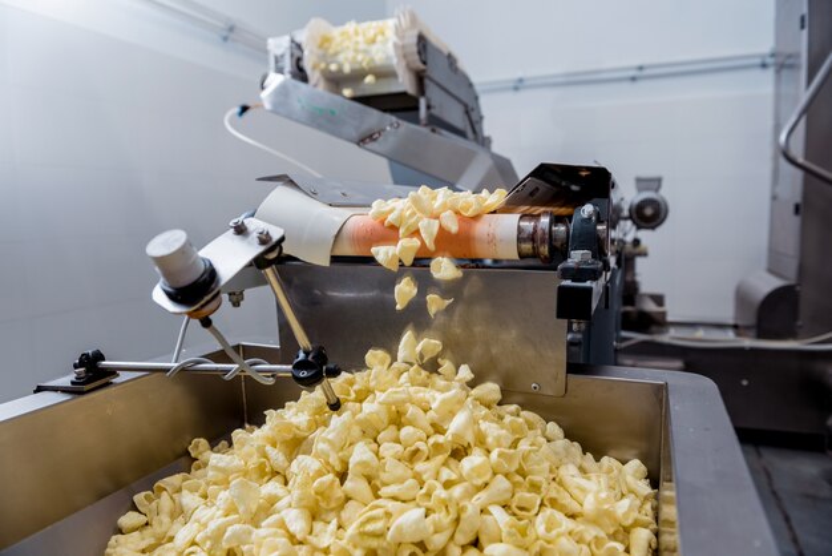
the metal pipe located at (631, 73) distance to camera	360.5 centimeters
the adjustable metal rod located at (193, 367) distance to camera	93.4 centimeters
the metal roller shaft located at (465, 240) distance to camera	95.8 centimeters
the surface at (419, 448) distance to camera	88.3 centimeters
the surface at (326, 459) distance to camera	88.7 centimeters
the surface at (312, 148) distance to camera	340.3 centimeters
